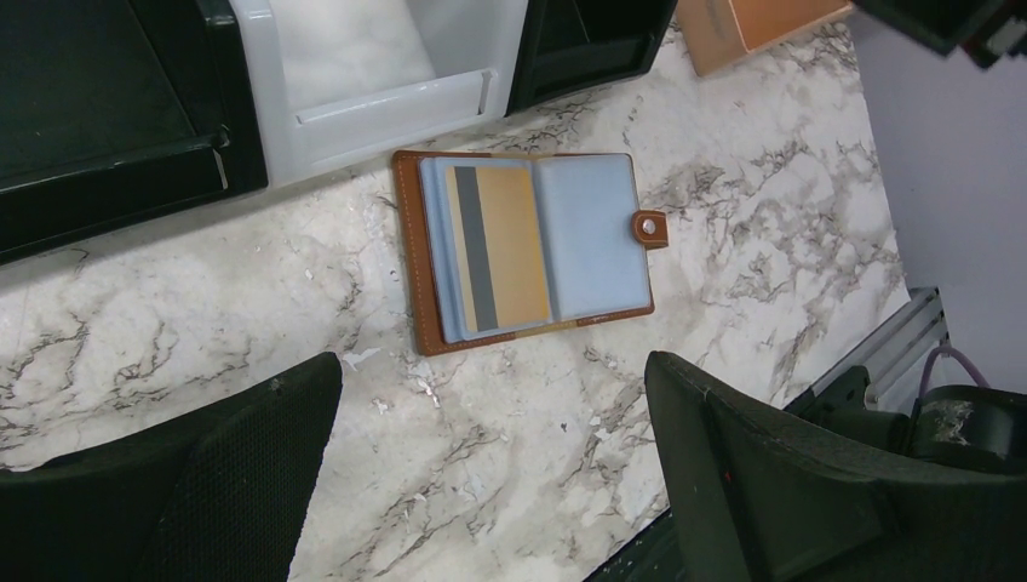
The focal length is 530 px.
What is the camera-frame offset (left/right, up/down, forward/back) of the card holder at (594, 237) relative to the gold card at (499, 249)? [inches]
right by 2.2in / up by 0.4in / forward by 1.4in
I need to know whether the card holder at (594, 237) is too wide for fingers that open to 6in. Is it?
no
